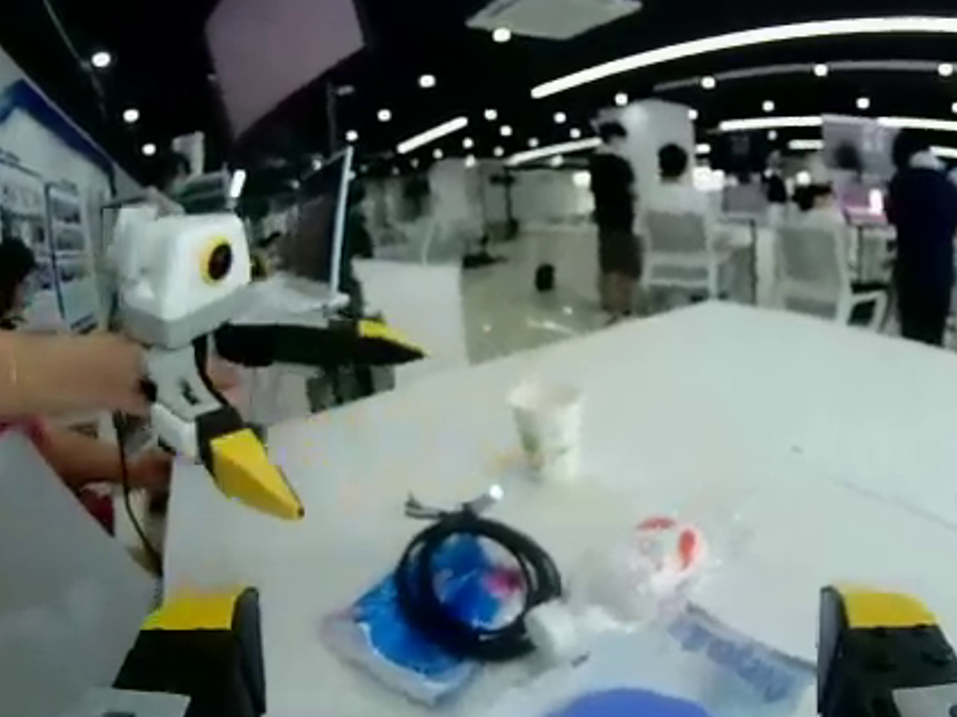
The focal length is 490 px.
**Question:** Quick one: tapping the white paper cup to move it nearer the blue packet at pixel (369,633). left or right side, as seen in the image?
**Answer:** Right

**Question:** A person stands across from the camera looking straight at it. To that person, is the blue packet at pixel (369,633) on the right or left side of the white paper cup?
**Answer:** Right

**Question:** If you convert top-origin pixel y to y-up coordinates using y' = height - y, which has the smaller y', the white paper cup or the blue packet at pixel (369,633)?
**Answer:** The blue packet

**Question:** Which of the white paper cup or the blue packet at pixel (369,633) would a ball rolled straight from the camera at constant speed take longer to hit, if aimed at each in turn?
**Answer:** The white paper cup

